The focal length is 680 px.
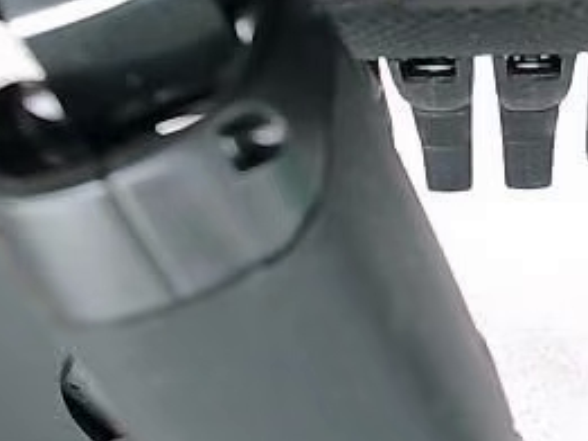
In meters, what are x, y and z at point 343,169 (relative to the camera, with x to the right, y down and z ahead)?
(0.004, -0.004, 0.055)

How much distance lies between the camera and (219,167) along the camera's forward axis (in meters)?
0.050

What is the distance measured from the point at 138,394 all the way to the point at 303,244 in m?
0.018

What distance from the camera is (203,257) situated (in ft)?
0.170

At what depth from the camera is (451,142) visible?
6.51 inches

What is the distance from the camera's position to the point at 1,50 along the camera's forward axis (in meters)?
0.754

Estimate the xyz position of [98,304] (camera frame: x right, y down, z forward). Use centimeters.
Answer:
(-1.4, 0.6, 5.4)

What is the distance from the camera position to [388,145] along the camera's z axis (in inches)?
2.46

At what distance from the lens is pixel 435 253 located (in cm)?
6.3

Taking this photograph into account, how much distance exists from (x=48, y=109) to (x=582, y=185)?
0.542 m

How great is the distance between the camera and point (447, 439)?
6.1cm

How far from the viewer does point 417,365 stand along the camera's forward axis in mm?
59

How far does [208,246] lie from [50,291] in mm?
13

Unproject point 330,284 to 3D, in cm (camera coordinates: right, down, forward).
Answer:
(0.3, 0.5, 5.5)

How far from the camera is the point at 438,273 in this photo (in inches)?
2.46

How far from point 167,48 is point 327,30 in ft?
0.042
